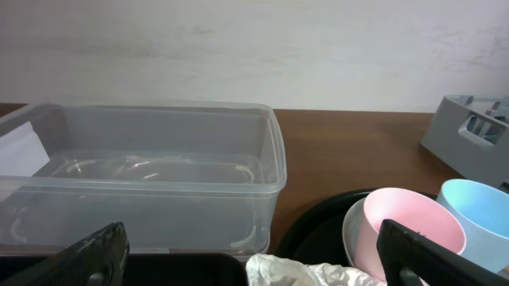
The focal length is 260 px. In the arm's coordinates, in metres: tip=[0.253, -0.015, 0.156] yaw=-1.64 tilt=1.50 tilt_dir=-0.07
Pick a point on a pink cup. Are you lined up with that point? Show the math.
Pink cup: at (400, 205)
Spot straight below the gripper: below the picture
Offset right in the picture ≈ 0.145 m
Offset up in the picture ≈ 0.116 m
Picture right, in the arm's axes = (cos(yaw), sin(yaw)) = (cos(-1.64), sin(-1.64)) = (-0.069, -0.998)
Picture up, in the arm's axes = (-sin(yaw), cos(yaw)) = (0.998, -0.069)
Move = offset right · picture right + offset up · picture up = 0.145 · (-0.069, -0.998) + 0.116 · (0.998, -0.069) = (0.106, -0.153) m
New position = tip + move = (0.253, -0.015) + (0.106, -0.153) = (0.359, -0.168) m
Length of the move = √(0.106² + (-0.153)²) = 0.186 m
Lined up (within 0.02 m)? 0.186 ≥ 0.02, so no
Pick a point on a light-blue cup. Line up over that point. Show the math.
Light-blue cup: at (475, 202)
Spot straight below the gripper: below the picture
Offset right in the picture ≈ 0.236 m
Offset up in the picture ≈ 0.134 m
Picture right, in the arm's axes = (cos(yaw), sin(yaw)) = (cos(-1.64), sin(-1.64)) = (-0.069, -0.998)
Picture up, in the arm's axes = (-sin(yaw), cos(yaw)) = (0.998, -0.069)
Move = offset right · picture right + offset up · picture up = 0.236 · (-0.069, -0.998) + 0.134 · (0.998, -0.069) = (0.117, -0.245) m
New position = tip + move = (0.253, -0.015) + (0.117, -0.245) = (0.370, -0.260) m
Length of the move = √(0.117² + (-0.245)²) = 0.272 m
Already lined up (within 0.02 m)? 0.272 ≥ 0.02, so no
